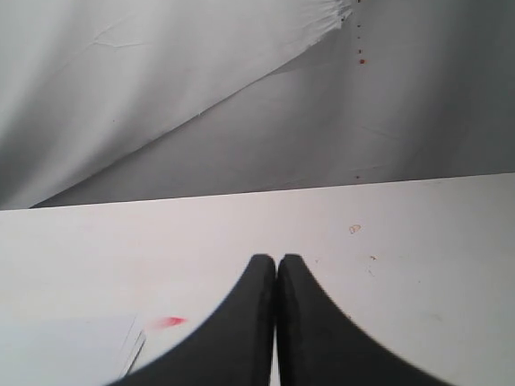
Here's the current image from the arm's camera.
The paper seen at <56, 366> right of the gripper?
nope

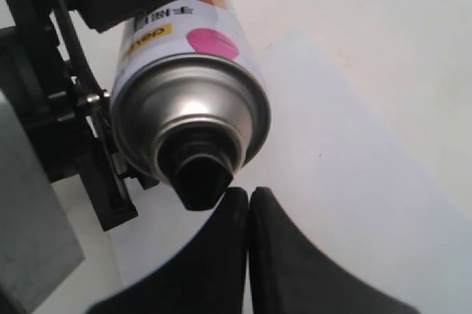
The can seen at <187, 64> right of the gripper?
nope

